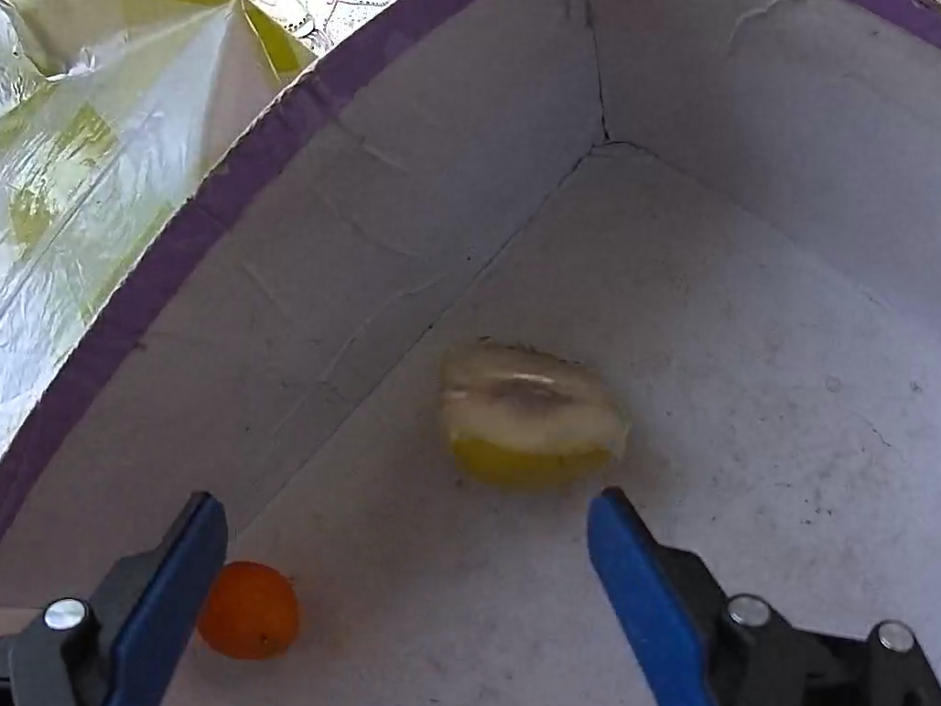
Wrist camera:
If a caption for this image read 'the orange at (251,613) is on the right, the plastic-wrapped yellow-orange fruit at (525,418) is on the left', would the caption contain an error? Yes.
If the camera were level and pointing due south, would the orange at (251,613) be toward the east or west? East.
